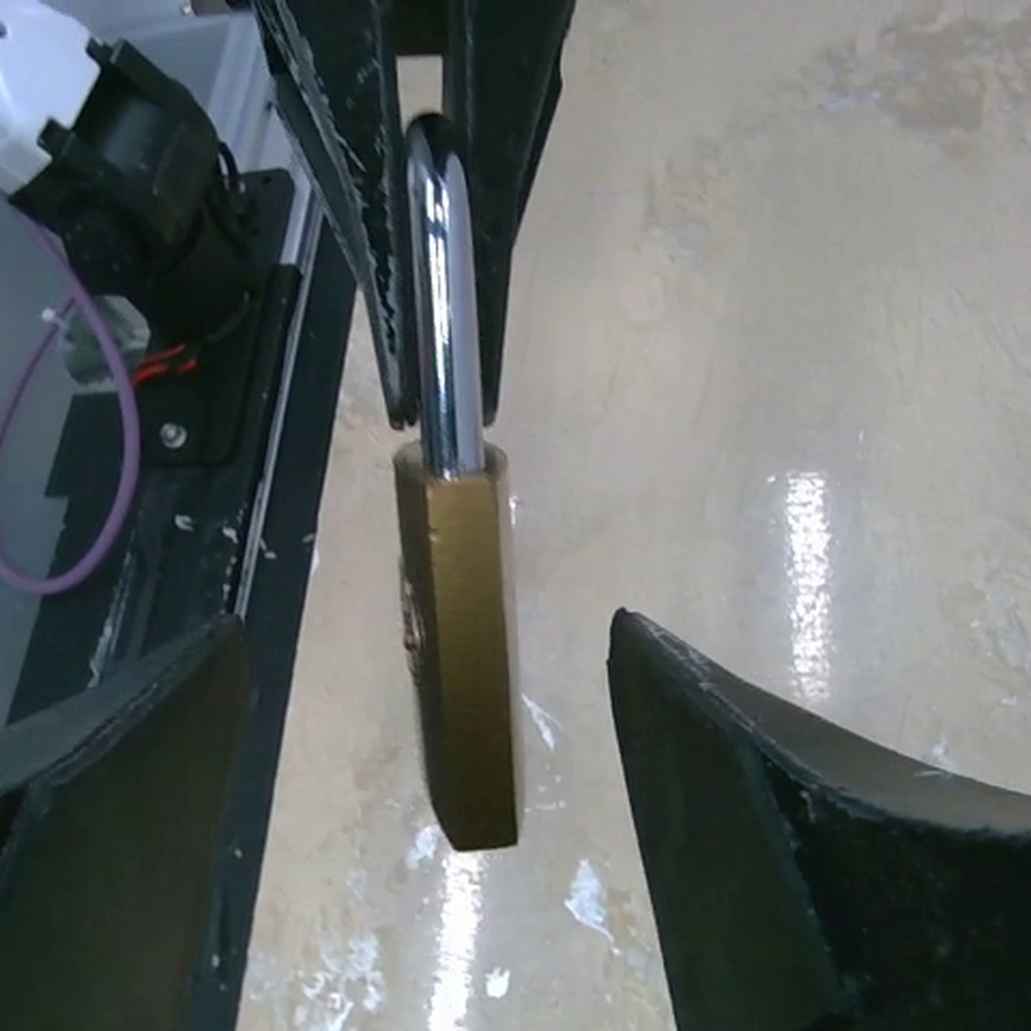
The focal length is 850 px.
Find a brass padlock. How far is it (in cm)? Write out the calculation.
Pixel: (449, 473)
Edges: (427, 116), (475, 849)
Span in pixels = √((475 - 427)² + (849 - 116)²) = 735 px
Real span ≈ 10.3 cm
Distance = focal length · real span / span in pixels = 850 · 10.3 / 735 = 11.9 cm
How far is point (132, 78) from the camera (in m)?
0.362
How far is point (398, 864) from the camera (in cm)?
35.1
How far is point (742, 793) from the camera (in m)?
0.084
